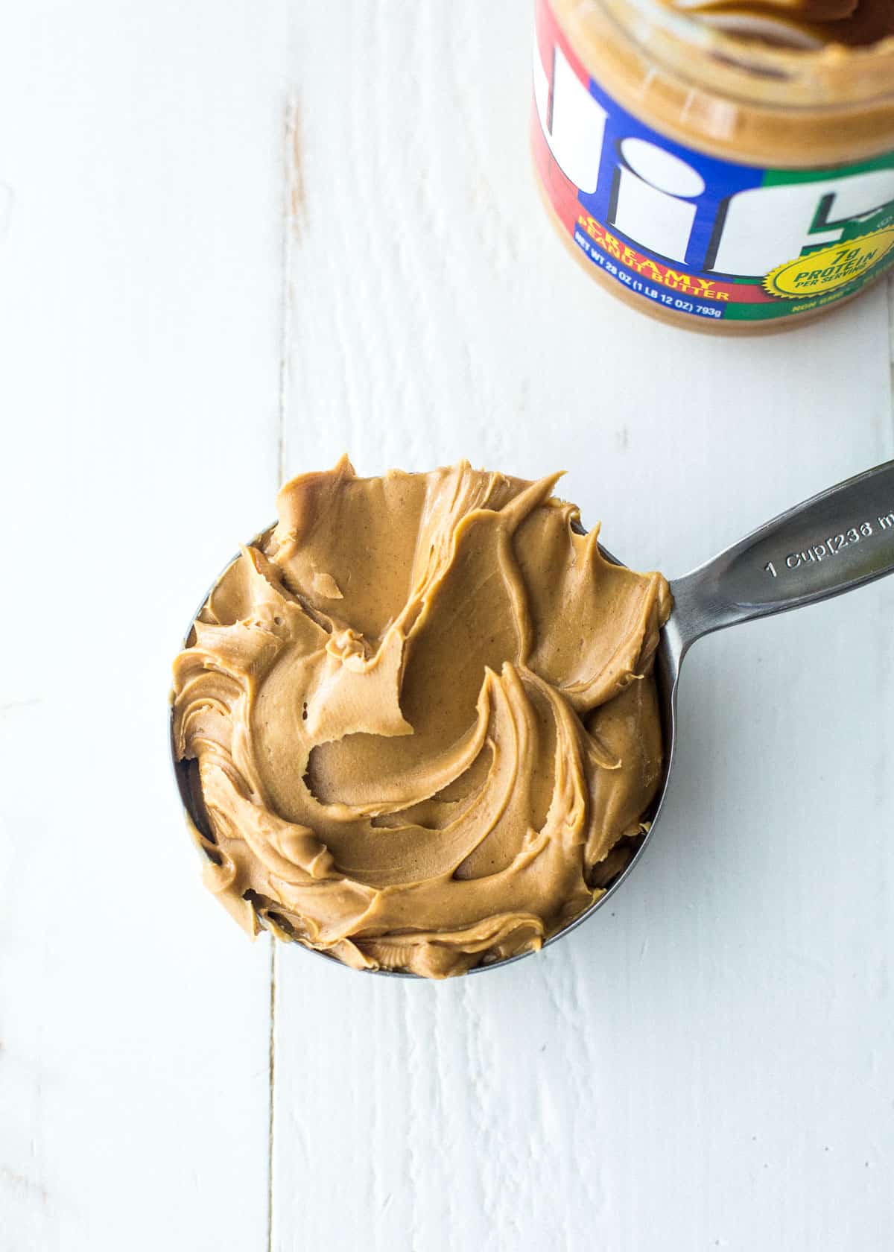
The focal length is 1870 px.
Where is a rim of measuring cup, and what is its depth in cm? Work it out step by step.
Pixel: (491, 966)
Opposite edges: (176, 785), (664, 800)
Size in the image = sqrt((664 - 176)**2 + (800 - 785)**2) = 488 px
True size ~ 8.3 cm
Depth = focal length * true size / size in the image = 1870 * 8.3 / 488 = 31.8 cm
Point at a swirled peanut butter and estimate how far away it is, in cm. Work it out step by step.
Pixel: (422, 719)
Opposite edges: (336, 955), (505, 478)
Size in the image = sqrt((505 - 336)**2 + (955 - 478)**2) = 506 px
True size ~ 8.3 cm
Depth = focal length * true size / size in the image = 1870 * 8.3 / 506 = 30.7 cm
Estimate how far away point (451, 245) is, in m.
0.360
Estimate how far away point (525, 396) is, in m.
0.355
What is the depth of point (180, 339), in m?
0.363
